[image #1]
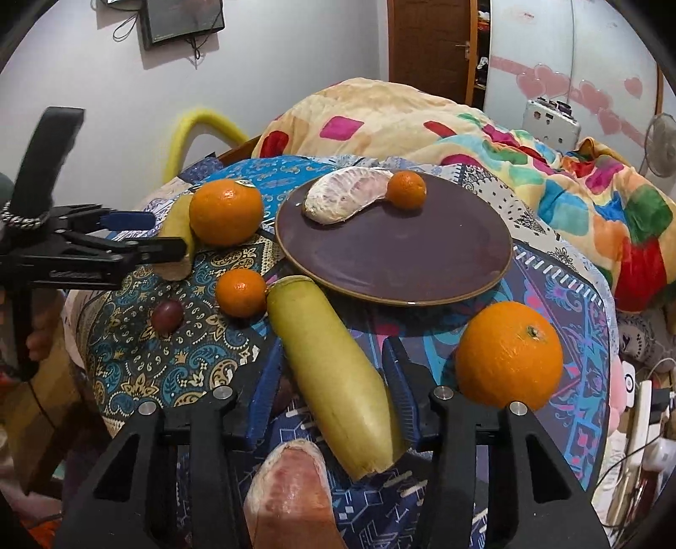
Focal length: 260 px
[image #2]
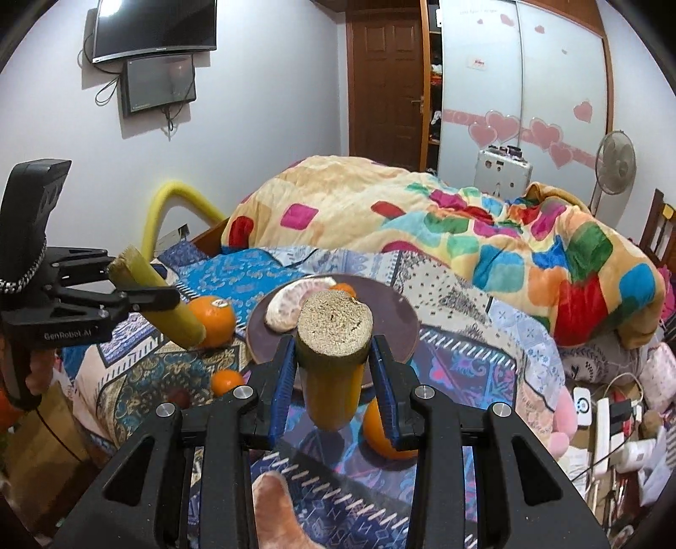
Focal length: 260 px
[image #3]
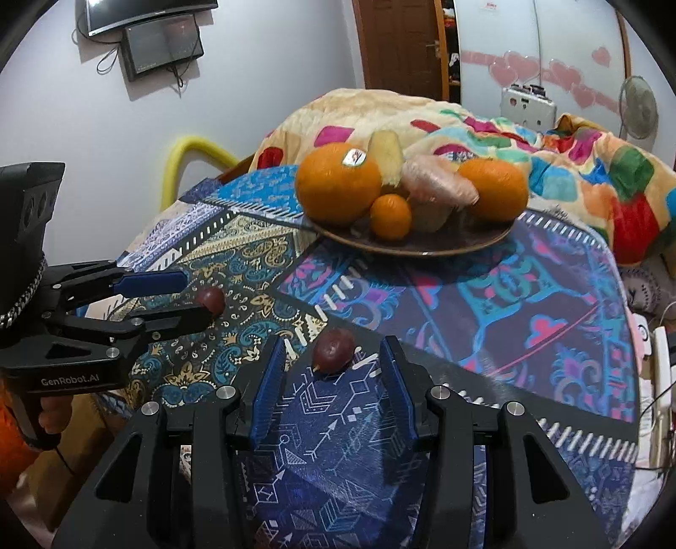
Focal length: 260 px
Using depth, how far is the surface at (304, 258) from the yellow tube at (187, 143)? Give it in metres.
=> 1.236
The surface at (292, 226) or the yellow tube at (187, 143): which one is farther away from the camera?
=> yellow tube at (187, 143)
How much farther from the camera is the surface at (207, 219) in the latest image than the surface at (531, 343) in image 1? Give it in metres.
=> 0.200
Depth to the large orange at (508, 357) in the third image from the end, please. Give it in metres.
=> 0.091
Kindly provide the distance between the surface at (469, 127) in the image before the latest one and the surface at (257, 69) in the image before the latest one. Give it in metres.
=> 1.563
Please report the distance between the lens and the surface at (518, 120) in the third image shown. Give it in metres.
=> 1.033
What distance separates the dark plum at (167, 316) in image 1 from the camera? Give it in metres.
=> 0.150
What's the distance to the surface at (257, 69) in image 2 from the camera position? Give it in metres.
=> 1.299
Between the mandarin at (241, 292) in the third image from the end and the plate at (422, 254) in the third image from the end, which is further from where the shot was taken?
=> plate
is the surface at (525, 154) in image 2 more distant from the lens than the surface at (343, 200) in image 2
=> Yes.
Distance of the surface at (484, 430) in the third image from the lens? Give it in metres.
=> 0.062
